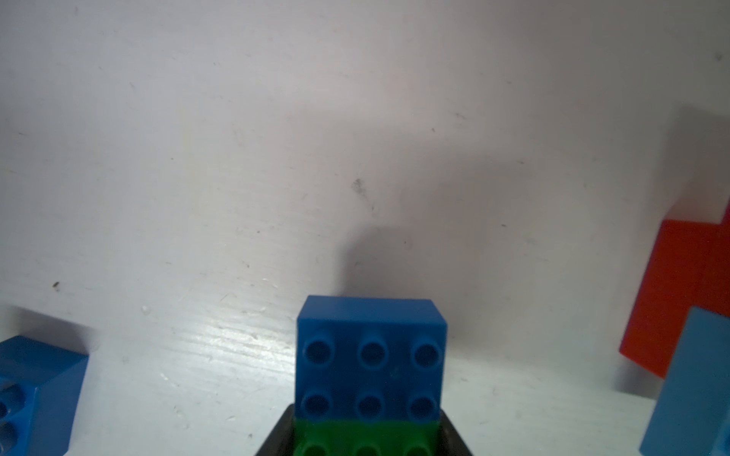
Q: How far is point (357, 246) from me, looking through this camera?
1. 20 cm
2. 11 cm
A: 2. 11 cm
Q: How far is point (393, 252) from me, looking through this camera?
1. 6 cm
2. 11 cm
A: 2. 11 cm
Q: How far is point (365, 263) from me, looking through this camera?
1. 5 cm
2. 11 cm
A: 2. 11 cm
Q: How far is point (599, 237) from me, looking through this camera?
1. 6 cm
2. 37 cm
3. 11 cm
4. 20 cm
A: 3. 11 cm
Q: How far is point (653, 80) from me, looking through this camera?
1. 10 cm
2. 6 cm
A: 1. 10 cm
